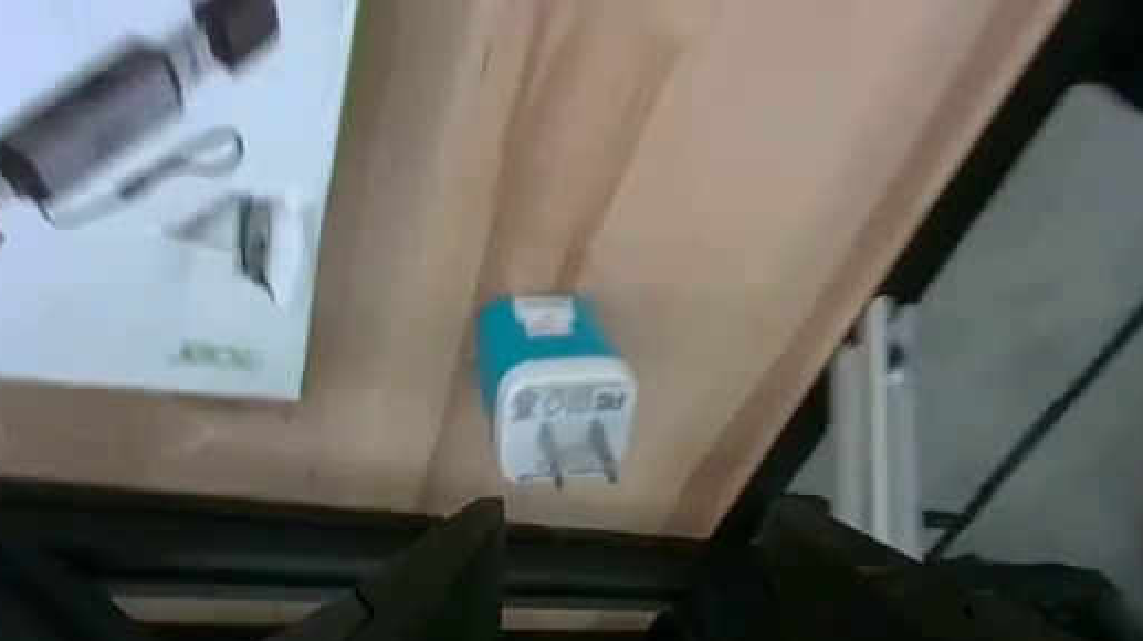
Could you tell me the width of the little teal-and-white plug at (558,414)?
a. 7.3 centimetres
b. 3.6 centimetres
b. 3.6 centimetres
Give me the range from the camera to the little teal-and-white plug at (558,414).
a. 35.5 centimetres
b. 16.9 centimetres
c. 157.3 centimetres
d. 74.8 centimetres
b. 16.9 centimetres
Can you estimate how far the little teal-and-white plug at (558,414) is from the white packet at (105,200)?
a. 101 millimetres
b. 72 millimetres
a. 101 millimetres
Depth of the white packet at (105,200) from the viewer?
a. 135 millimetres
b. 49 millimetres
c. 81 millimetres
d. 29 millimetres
a. 135 millimetres
